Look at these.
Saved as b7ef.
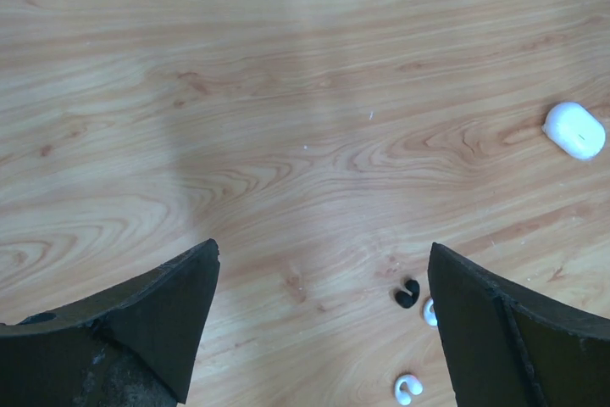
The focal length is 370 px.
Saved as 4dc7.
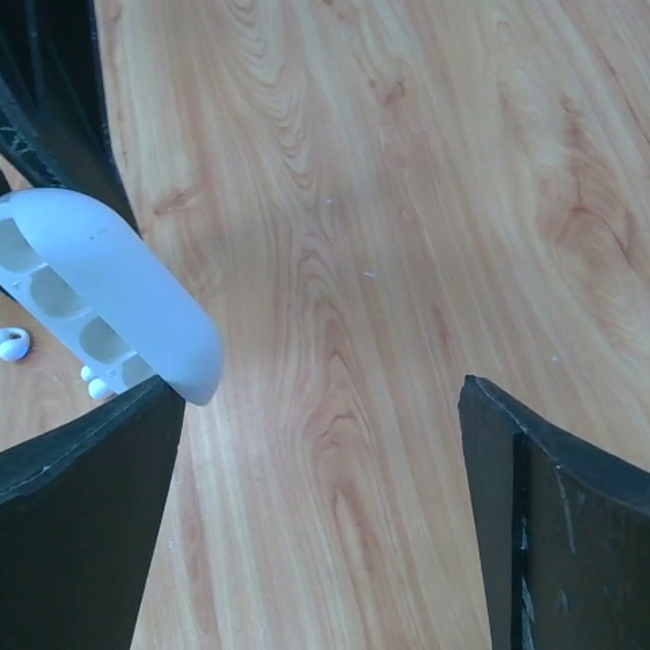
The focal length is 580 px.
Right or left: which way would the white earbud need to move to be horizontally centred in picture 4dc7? right
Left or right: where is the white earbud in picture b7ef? right
